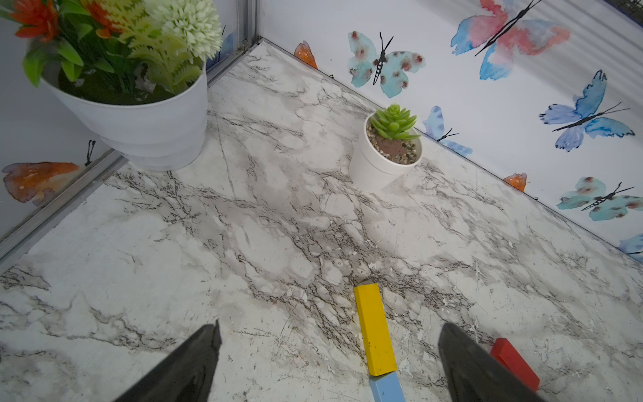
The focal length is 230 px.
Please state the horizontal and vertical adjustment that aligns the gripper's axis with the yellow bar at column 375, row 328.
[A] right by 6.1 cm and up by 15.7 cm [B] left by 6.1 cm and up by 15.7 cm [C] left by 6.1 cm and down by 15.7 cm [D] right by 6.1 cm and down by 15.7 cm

[D]

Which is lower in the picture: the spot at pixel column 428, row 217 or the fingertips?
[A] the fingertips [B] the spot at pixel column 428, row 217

[A]

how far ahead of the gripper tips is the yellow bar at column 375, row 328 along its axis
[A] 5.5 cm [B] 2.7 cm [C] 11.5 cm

[C]

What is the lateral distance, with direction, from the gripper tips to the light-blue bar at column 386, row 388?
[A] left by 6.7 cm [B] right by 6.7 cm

[B]

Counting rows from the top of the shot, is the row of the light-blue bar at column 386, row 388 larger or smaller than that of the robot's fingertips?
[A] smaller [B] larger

[B]

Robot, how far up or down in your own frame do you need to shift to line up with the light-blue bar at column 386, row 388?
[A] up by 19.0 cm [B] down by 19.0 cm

[B]

